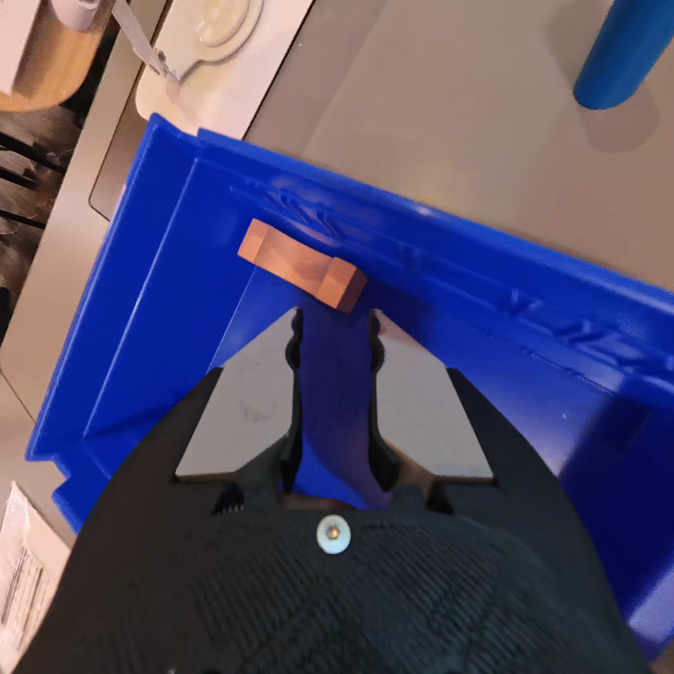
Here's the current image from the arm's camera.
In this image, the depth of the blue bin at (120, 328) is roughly 17.5 cm.
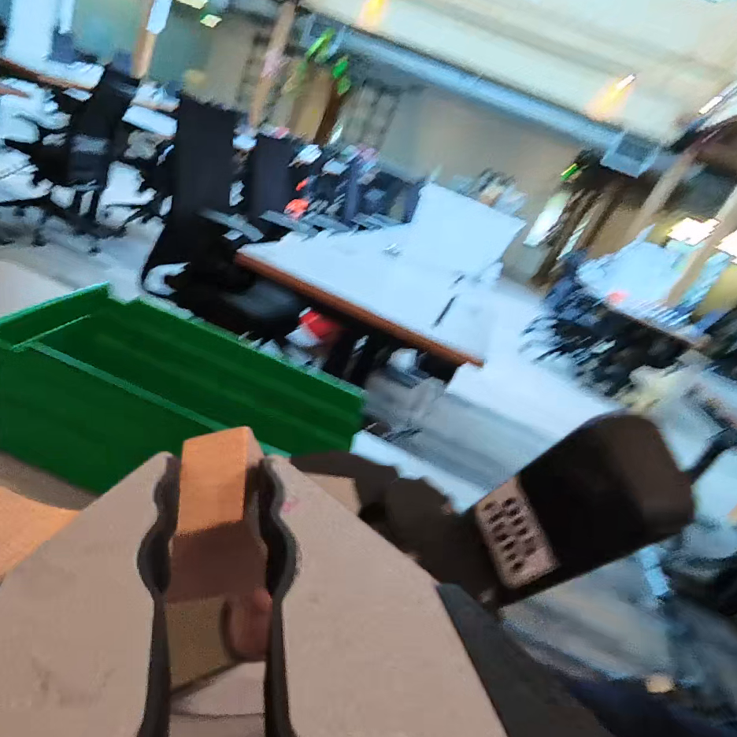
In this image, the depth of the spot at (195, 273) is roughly 228.3 cm.
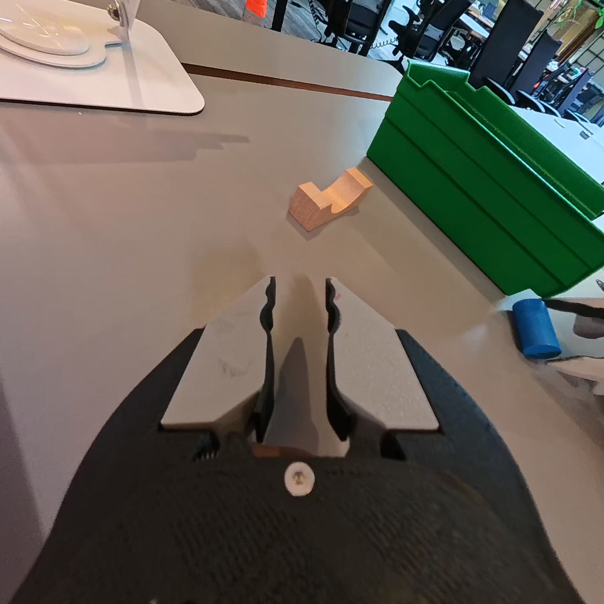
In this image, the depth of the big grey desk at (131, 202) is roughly 18.2 cm.
